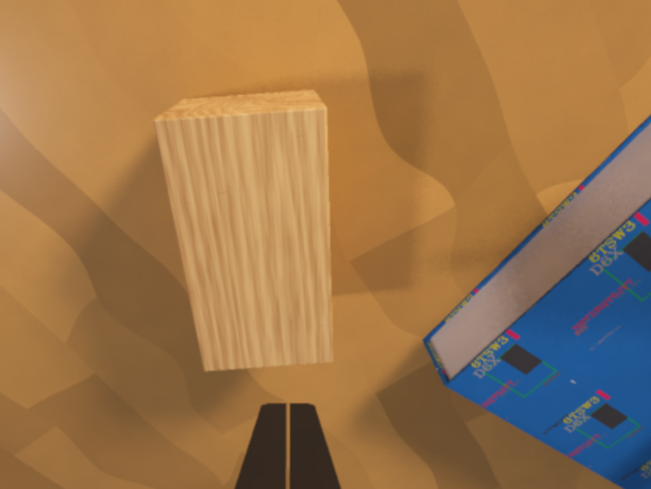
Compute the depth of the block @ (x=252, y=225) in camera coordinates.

13.1 cm

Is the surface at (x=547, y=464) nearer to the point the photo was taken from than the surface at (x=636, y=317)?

nope

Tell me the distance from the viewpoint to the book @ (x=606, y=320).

17.7 cm

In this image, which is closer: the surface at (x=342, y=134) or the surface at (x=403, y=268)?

the surface at (x=342, y=134)

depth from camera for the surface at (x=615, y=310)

17.6 cm

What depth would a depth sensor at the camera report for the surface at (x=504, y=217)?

19.0 cm

